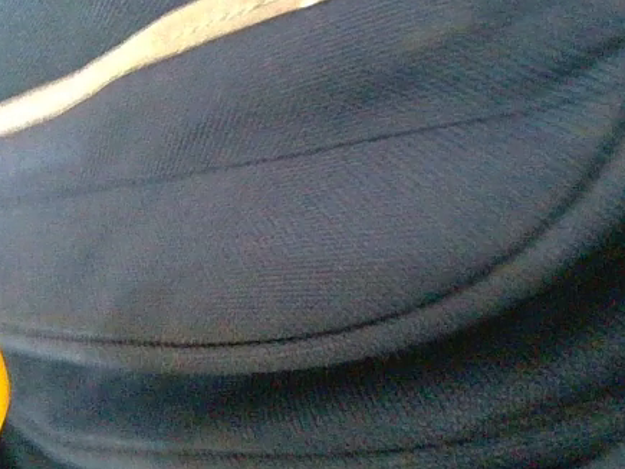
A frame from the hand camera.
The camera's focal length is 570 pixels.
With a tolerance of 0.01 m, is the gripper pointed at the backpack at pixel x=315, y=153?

No

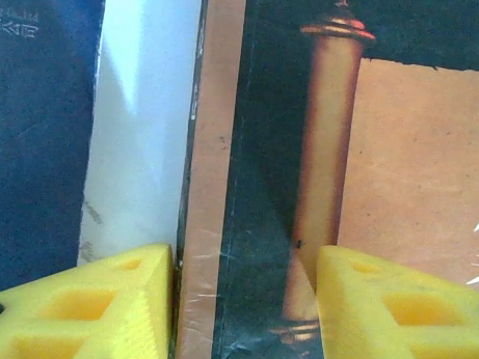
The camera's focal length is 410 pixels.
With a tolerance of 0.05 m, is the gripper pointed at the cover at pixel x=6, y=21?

No

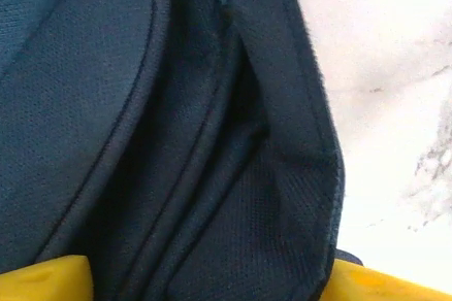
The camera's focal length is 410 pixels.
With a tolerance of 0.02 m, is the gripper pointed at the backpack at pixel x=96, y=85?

No

